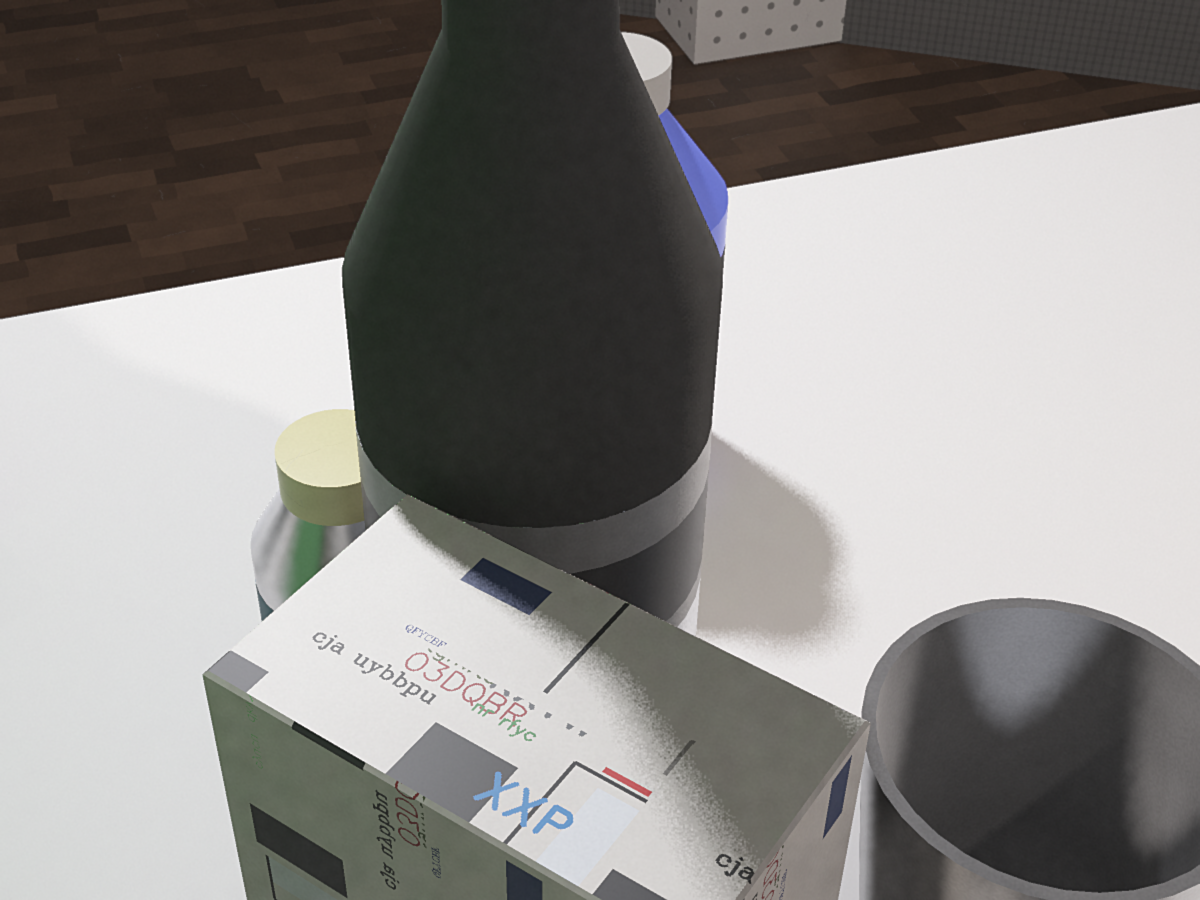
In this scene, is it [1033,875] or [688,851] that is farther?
[1033,875]

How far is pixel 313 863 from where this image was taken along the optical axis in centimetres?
31.6

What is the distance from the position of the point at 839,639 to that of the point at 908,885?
17.7 centimetres

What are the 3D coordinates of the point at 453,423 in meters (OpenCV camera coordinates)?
(-0.028, -0.005, 0.325)

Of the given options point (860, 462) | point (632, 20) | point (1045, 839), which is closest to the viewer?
point (1045, 839)

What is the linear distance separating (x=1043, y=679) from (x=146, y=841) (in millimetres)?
239

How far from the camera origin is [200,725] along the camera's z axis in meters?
0.49

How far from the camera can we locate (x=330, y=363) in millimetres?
620

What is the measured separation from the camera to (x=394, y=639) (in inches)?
12.01

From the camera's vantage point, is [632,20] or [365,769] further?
[632,20]

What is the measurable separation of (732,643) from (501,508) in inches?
7.83

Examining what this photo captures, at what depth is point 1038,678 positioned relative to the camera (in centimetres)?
39.0

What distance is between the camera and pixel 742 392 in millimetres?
611

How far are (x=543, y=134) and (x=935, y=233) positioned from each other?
41.6cm

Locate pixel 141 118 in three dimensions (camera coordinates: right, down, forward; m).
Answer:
(-0.630, -0.456, 2.370)

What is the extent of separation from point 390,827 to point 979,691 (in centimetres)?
15.9

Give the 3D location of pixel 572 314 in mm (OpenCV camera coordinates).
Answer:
(-5, -25, 312)

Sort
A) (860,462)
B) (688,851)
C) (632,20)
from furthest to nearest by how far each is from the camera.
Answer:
(632,20) > (860,462) > (688,851)

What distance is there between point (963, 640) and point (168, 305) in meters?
0.37

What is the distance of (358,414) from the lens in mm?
351

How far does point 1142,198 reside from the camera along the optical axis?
2.338ft

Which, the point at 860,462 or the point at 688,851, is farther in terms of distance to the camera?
the point at 860,462

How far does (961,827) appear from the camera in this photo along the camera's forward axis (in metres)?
0.42
